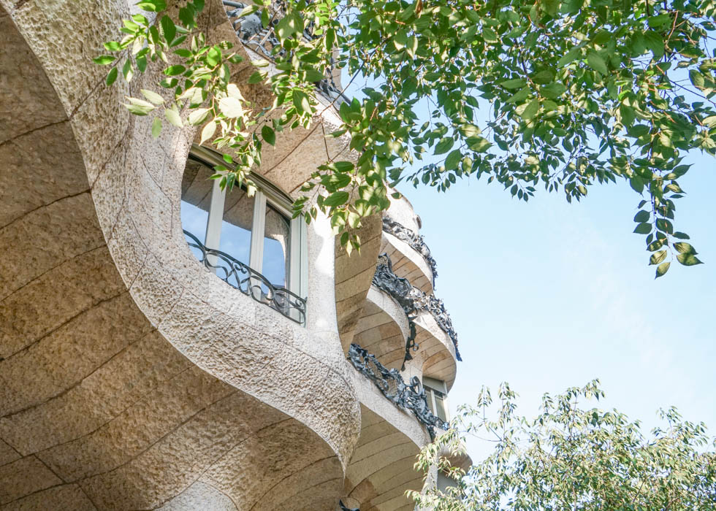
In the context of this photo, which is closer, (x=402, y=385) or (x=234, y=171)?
(x=234, y=171)

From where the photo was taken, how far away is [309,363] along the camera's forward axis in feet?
17.7

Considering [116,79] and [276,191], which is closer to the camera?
[116,79]

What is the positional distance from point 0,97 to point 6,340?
1.58 meters

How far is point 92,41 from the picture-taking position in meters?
3.31

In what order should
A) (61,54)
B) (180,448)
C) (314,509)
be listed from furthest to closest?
(314,509) > (180,448) > (61,54)

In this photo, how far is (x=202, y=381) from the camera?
460 centimetres

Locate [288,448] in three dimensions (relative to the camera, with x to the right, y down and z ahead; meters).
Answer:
(-0.55, 1.54, 5.24)

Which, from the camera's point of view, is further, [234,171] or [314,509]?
[314,509]

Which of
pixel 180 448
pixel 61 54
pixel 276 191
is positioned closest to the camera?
pixel 61 54

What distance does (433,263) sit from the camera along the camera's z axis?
1795 cm

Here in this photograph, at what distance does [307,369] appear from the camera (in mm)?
5348

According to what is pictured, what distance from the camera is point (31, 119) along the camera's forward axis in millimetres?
3209

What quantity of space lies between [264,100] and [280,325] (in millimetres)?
2435

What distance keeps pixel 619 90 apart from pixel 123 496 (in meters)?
4.22

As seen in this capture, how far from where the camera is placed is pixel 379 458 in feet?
32.7

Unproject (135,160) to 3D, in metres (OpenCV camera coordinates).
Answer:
(-1.45, -0.62, 4.29)

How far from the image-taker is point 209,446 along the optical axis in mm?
4848

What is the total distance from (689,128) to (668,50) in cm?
66

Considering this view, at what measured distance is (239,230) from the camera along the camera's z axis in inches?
246

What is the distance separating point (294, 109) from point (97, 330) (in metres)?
1.84

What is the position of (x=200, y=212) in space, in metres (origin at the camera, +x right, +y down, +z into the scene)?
(-1.43, -0.39, 5.98)

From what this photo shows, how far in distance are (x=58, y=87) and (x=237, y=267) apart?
2.79 m
